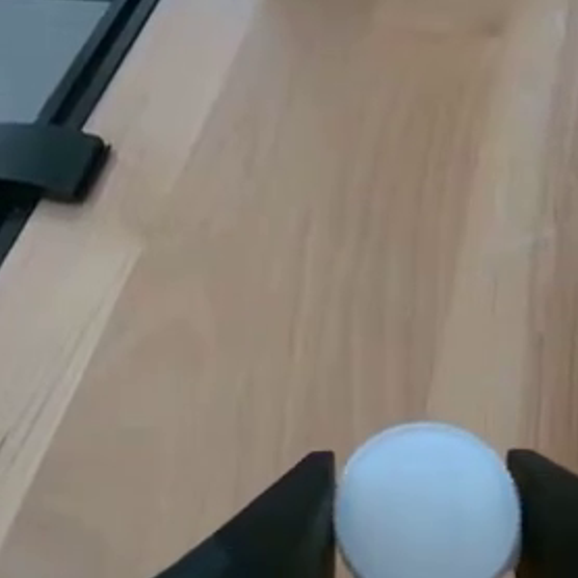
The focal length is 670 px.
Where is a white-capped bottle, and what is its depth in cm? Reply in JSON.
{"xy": [427, 520], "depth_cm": 8.9}
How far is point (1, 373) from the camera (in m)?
0.185
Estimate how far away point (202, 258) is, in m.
0.198
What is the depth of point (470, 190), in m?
0.200
